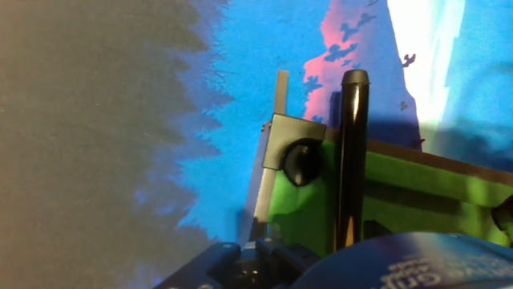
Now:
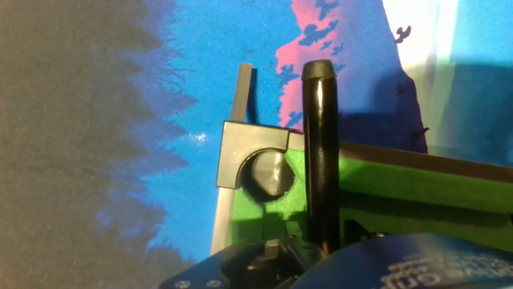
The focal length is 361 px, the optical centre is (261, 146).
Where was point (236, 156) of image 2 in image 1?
[281, 143]
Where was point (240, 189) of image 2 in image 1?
[281, 171]
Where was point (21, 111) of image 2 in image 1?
[75, 95]
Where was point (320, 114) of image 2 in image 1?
[355, 113]
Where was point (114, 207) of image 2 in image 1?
[152, 187]
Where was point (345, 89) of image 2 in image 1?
hidden
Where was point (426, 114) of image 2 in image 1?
[424, 127]
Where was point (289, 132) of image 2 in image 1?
[325, 128]
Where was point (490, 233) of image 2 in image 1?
[476, 225]
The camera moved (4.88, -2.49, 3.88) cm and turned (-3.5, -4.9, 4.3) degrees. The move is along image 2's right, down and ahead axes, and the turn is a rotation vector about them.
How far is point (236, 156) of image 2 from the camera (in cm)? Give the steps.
In image 1: (281, 143)
Lens distortion: small
With the camera's turn undone = (281, 143) rotated by (3.5, 4.9, -4.3) degrees = (311, 118)
Disparity in x = 311 - 236 = 75 px
Pixels from centre = 311 - 261 = 50 px
Depth = (focal length × move right - pixels from centre × move ahead) / disparity = (361 × 4.88 - 50 × 3.88) / 75 = (1761.68 - 194) / 75 = 1567.68 / 75 = 20.9 cm
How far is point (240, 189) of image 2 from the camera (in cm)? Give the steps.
In image 1: (281, 171)
Lens distortion: small
With the camera's turn undone = (281, 171) rotated by (3.5, 4.9, -4.3) degrees = (313, 146)
Disparity in x = 313 - 240 = 73 px
Pixels from centre = 313 - 261 = 52 px
Depth = (focal length × move right - pixels from centre × move ahead) / disparity = (361 × 4.88 - 52 × 3.88) / 73 = (1761.68 - 201.76) / 73 = 1559.92 / 73 = 21.4 cm
